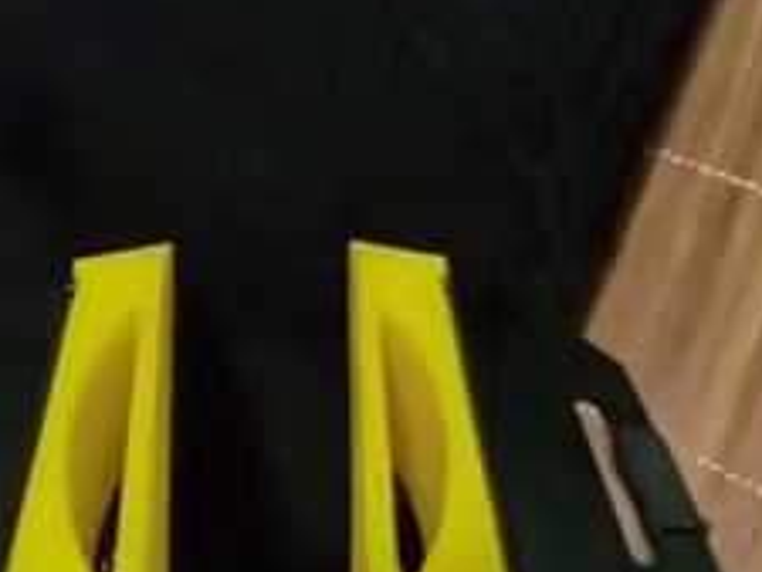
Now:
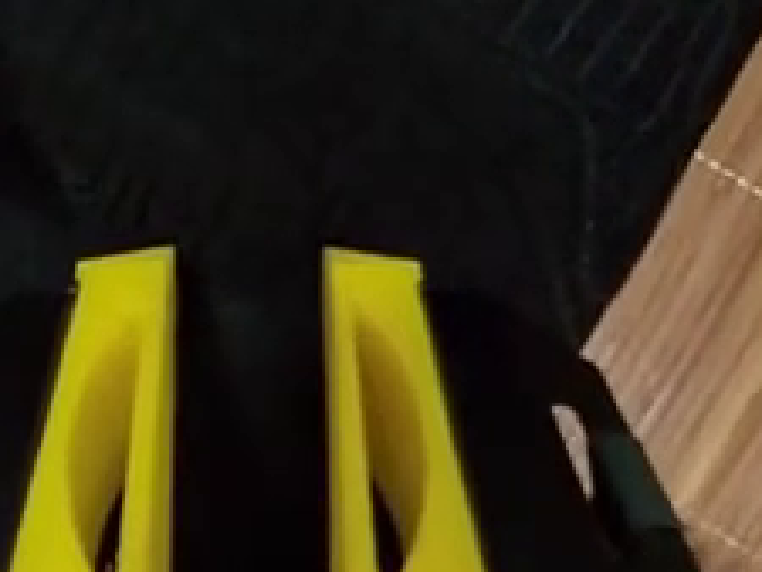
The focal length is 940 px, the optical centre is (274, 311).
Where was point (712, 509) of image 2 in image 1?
[736, 462]
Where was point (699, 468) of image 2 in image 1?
[715, 424]
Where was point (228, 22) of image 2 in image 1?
[240, 78]
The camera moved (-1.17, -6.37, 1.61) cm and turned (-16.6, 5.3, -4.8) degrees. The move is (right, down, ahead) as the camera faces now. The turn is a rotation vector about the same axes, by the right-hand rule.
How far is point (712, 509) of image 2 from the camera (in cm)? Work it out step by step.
Same point in image 1: (736, 462)
Lens distortion: too large to triangulate
Estimated depth ≈ 20.1 cm
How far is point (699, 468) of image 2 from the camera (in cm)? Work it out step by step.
Same point in image 1: (715, 424)
Lens distortion: too large to triangulate
Estimated depth ≈ 20.1 cm
